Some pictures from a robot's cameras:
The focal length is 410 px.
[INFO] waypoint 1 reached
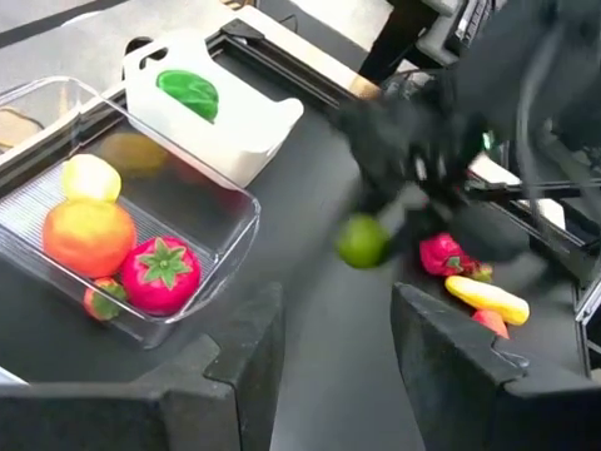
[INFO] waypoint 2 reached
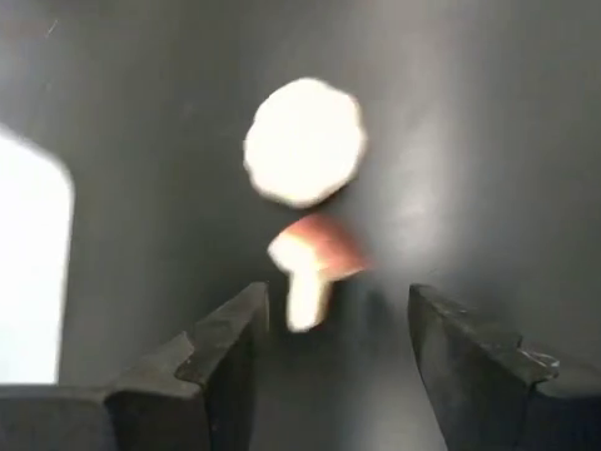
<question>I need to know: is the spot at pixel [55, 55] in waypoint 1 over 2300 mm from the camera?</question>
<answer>No</answer>
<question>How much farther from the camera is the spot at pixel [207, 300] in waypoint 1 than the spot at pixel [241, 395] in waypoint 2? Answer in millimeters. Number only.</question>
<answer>332</answer>
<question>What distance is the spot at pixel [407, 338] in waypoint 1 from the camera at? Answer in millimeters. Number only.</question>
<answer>91</answer>
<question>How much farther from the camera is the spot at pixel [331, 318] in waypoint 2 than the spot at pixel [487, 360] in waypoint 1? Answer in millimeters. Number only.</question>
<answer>81</answer>
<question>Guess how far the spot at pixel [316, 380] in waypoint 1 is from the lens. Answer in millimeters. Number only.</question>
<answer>414</answer>
